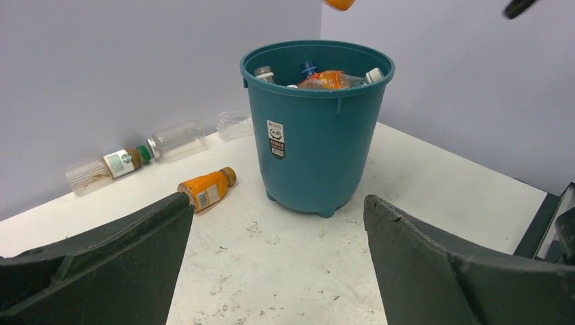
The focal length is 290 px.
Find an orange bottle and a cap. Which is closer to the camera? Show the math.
Orange bottle: at (206, 187), depth: about 57.1 cm
Cap: at (226, 169), depth: about 62.9 cm
Comparison: 57.1 < 62.9
Answer: orange bottle
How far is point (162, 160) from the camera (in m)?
0.712
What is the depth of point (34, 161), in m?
0.570
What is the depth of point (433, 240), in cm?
8.6
